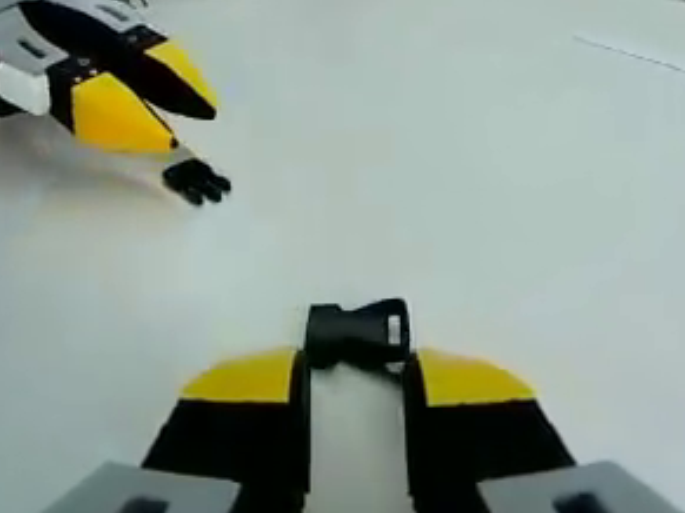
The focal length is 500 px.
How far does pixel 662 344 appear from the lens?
139 millimetres

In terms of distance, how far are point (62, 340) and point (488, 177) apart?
18.8 centimetres

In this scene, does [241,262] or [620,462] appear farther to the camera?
[241,262]

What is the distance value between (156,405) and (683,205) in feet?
0.768

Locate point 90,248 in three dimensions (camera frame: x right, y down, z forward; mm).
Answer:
(-98, 1, 178)

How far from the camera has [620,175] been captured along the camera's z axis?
22.2 cm

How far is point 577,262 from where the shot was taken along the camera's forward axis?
0.174 metres

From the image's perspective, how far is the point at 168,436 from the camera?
0.268ft

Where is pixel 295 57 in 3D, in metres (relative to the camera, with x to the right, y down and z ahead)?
(-0.037, -0.152, 0.359)

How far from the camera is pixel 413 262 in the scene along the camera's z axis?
177 millimetres

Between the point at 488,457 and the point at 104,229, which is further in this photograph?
the point at 104,229

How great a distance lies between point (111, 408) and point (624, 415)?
142 millimetres

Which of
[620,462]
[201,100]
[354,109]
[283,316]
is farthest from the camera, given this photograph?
[354,109]

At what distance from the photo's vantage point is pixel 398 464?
117 millimetres

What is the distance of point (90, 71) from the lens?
7.40 inches

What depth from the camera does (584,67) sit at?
0.358 m

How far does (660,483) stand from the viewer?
102mm

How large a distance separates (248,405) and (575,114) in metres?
0.277

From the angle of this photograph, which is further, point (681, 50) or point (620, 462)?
point (681, 50)

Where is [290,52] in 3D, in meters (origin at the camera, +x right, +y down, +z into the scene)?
(-0.043, -0.161, 0.372)

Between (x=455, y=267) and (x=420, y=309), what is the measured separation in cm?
2.5

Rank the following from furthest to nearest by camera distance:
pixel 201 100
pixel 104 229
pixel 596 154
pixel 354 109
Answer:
1. pixel 354 109
2. pixel 596 154
3. pixel 201 100
4. pixel 104 229

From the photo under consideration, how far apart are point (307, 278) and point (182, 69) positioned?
0.402ft
